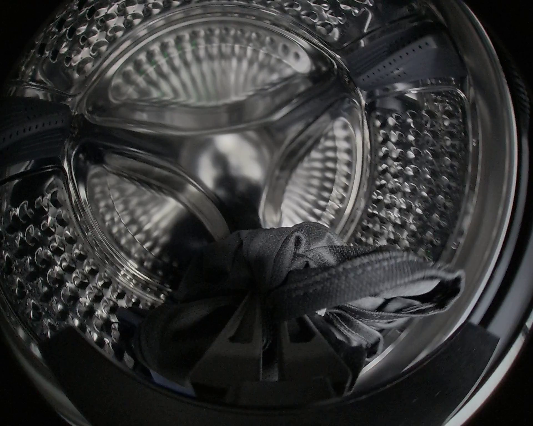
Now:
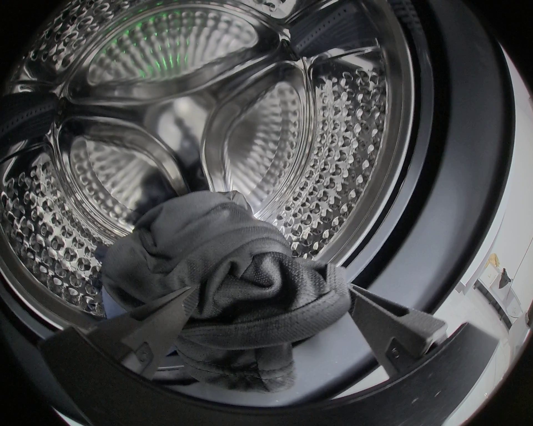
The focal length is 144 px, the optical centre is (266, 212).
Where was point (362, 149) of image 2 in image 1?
[426, 197]
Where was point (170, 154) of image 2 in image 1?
[212, 200]
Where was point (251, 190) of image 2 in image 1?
hidden
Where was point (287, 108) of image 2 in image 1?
[338, 146]
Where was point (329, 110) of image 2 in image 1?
[385, 149]
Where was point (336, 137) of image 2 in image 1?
[395, 181]
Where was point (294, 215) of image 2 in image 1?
hidden
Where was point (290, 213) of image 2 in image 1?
hidden
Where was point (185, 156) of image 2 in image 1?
[230, 203]
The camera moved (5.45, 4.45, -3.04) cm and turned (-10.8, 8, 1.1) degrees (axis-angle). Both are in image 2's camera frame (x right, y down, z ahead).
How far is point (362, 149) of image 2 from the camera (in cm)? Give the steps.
Match in image 1: (426, 197)
Lens distortion: too large to triangulate
Estimated depth ≈ 18.7 cm
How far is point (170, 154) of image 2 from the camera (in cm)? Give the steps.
Match in image 1: (212, 200)
Lens distortion: too large to triangulate
Estimated depth ≈ 18.0 cm
